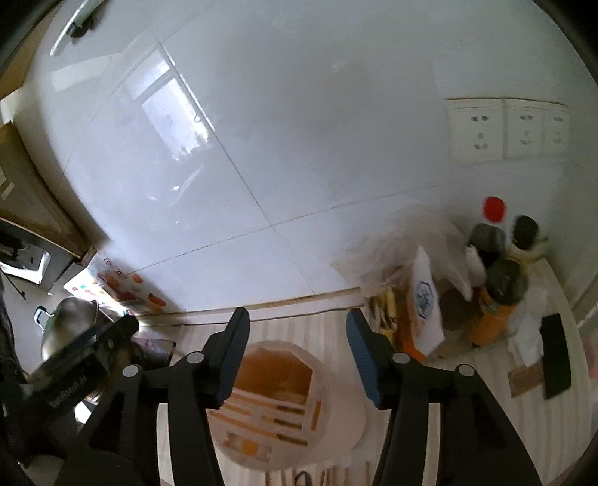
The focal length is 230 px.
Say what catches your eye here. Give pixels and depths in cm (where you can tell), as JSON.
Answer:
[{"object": "white pouch", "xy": [424, 299], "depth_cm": 24.0}, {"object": "striped counter", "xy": [430, 430]}, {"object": "black bar", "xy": [75, 368]}, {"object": "round white utensil holder", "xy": [279, 402], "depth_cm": 19.0}, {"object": "white tiled wall", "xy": [299, 150], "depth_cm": 25.0}]

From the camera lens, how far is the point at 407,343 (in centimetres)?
27.9

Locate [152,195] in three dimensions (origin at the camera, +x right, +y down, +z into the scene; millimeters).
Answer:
(-232, -96, 308)

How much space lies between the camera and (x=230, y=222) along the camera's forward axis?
0.341 meters

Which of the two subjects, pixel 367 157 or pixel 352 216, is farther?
pixel 352 216

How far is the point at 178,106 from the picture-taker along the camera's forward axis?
207mm

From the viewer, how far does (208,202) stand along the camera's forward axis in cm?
31.6

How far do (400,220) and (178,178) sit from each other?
32.3 cm

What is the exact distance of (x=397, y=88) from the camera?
17.8cm

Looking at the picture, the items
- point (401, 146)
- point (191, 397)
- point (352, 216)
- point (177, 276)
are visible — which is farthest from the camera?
point (177, 276)

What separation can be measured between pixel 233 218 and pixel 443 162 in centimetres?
30.5

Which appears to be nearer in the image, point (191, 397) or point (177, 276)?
point (191, 397)

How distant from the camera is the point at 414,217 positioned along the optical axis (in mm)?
295

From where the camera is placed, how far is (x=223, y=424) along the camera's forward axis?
189 millimetres

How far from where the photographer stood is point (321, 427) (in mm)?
160

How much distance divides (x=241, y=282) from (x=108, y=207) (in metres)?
0.319

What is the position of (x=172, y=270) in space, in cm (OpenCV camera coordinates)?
(-27.2, 3.2, 45.1)

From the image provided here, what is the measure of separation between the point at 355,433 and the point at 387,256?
288mm
